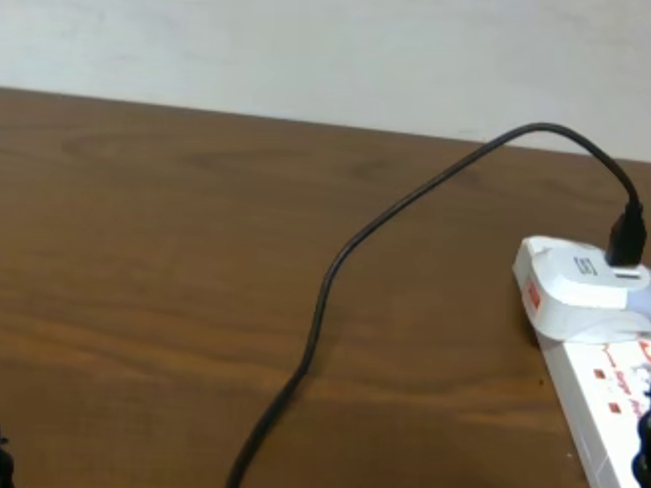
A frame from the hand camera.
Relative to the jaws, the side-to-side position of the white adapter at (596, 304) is 14.4cm to the right.
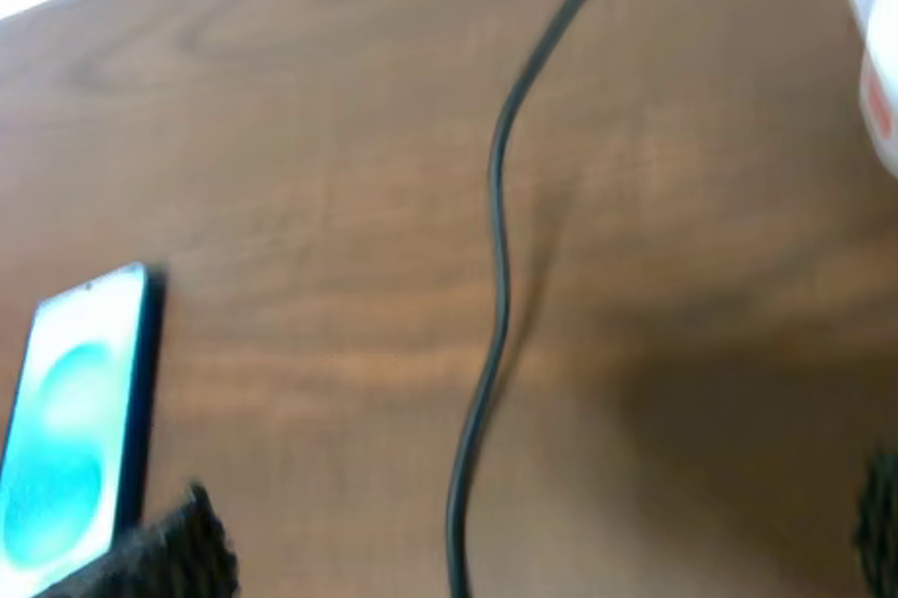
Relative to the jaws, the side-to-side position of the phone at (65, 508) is 18.4cm to the left.
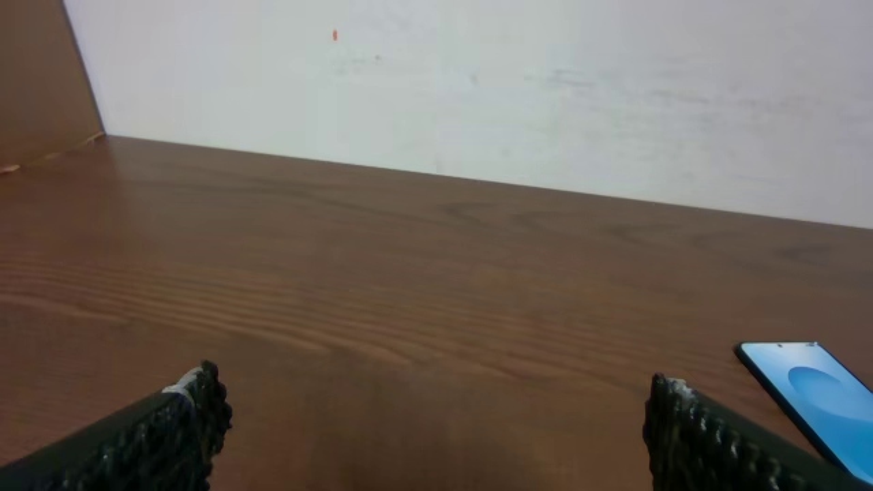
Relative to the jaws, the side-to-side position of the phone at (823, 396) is 27.8cm to the right.
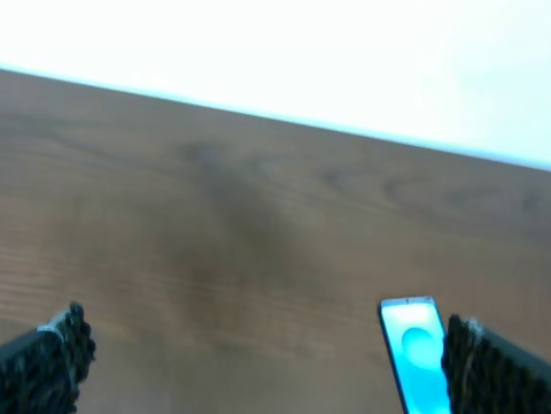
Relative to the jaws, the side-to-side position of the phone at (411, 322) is 16.5cm to the right.
